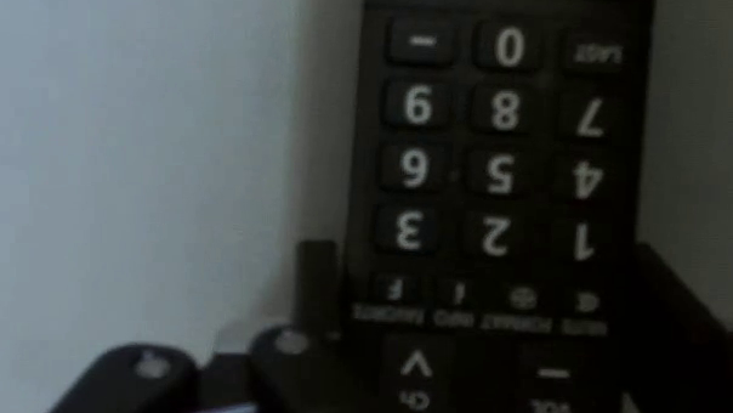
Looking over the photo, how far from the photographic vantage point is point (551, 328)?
152 mm

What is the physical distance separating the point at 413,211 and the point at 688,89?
64 mm

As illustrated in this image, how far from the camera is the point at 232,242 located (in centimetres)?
17.2

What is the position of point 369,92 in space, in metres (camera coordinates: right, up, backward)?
(0.000, 0.019, -0.152)

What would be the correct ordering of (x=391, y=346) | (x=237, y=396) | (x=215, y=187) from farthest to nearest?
(x=215, y=187), (x=391, y=346), (x=237, y=396)

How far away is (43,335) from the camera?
0.560 ft

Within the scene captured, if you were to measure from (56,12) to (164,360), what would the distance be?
3.30 inches

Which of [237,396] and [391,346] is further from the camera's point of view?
[391,346]

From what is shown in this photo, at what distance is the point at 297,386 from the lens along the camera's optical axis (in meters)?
0.111

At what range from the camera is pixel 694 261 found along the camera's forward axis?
0.582ft

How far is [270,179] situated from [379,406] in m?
0.078

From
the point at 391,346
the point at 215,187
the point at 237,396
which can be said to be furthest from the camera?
the point at 215,187

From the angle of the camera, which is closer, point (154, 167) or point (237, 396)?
point (237, 396)

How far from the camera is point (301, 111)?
17.1cm

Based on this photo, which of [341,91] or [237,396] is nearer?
[237,396]

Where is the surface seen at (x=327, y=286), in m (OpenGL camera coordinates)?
(-0.006, -0.013, -0.142)

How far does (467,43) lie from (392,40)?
13mm

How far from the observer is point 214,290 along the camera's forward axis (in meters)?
0.172

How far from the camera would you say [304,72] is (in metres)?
0.171

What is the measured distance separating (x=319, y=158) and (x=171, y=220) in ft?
0.102

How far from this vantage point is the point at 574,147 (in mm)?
153

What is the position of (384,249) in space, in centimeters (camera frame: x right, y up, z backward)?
(0.3, -0.7, -15.0)
